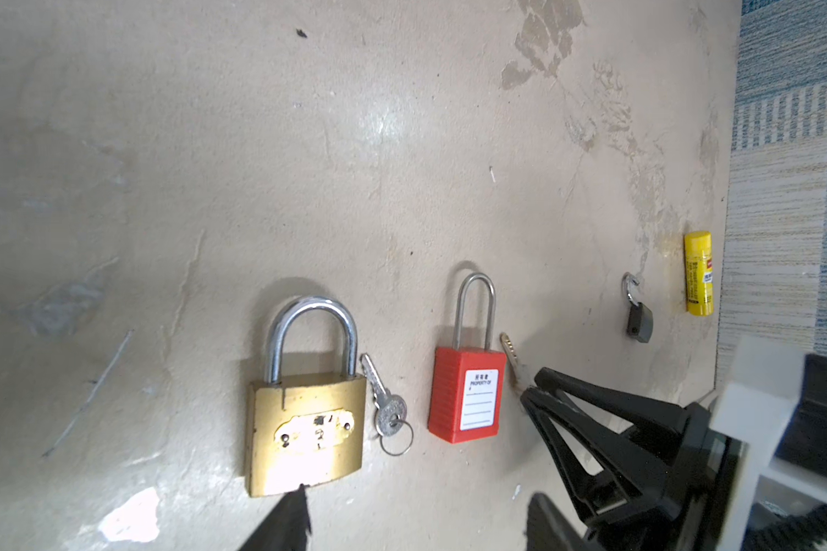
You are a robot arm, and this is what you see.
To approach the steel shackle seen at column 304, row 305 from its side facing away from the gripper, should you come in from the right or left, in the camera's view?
left

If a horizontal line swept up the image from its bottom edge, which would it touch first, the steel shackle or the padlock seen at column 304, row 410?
the padlock

